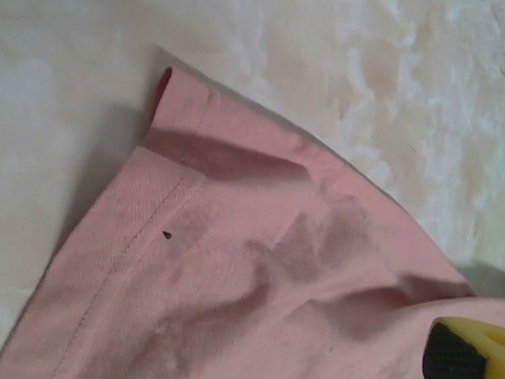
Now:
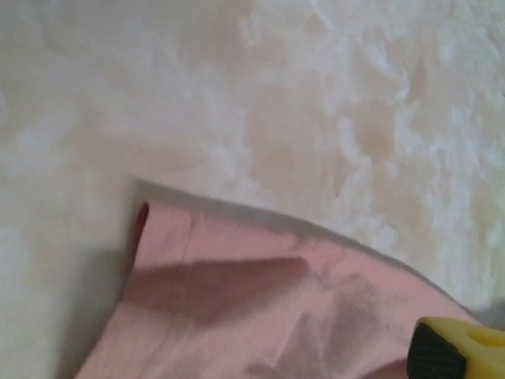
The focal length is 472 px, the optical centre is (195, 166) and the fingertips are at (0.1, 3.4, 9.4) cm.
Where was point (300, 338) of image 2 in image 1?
[297, 232]
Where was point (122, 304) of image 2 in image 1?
[140, 147]
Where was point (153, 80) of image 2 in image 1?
out of view
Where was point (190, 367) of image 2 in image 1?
[197, 221]
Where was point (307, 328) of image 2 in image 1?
[304, 225]
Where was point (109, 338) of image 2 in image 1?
[125, 176]
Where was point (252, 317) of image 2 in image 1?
[256, 195]
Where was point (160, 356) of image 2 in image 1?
[171, 203]
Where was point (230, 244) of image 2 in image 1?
[240, 127]
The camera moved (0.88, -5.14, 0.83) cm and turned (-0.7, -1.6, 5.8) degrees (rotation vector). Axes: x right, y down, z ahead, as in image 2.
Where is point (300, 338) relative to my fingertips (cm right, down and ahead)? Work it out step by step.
Match in image 1: (297, 232)
Lens distortion: small
With the camera's turn undone = (297, 232) rotated by (0.7, 1.6, -5.8) degrees = (317, 215)
Shift in y = 215 − 338 = -123 px
Pixels from centre = 215 − 166 = 49 px
Depth = (focal length × move down − pixels from centre × move ahead) ÷ shift = (472 × (-5.14) − 49 × 0.83) ÷ (-123) = (-2426.08 − 40.67) ÷ (-123) = -2466.75 ÷ (-123) = 20.1 cm
Right of the camera = (x − centre x) × depth ÷ focal length = (300 − 195) × 20.1 ÷ 472 = 4.5 cm
Down from the camera = (y − centre y) × depth ÷ focal length = (338 − 166) × 20.1 ÷ 472 = 7.3 cm
Offset = (right, down, depth) − fingertips = (4.5, 7.3, 20.1) − (0.1, 3.4, 9.4) = (4.4, 3.9, 10.7) cm
Would closing now pinch that exact spot? no
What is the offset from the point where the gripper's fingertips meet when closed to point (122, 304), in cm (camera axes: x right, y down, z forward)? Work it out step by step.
Match in image 1: (140, 147)
Lens distortion: small
With the camera's turn undone = (140, 147) rotated by (0.7, 1.6, -5.8) degrees = (151, 146)
Shift in y = 146 − 304 = -158 px
Pixels from centre = 146 − 166 = -20 px
Depth = (focal length × move down − pixels from centre × move ahead) ÷ shift = (472 × (-5.14) − (-20) × 0.83) ÷ (-158) = (-2426.08 − (-16.6)) ÷ (-158) = -2409.48 ÷ (-158) = 15.2 cm
Right of the camera = (x − centre x) × depth ÷ focal length = (122 − 195) × 15.2 ÷ 472 = -2.4 cm
Down from the camera = (y − centre y) × depth ÷ focal length = (304 − 166) × 15.2 ÷ 472 = 4.4 cm
Offset = (right, down, depth) − fingertips = (-2.4, 4.4, 15.2) − (0.1, 3.4, 9.4) = (-2.5, 1.0, 5.8) cm
Would closing now pinch that exact spot? no
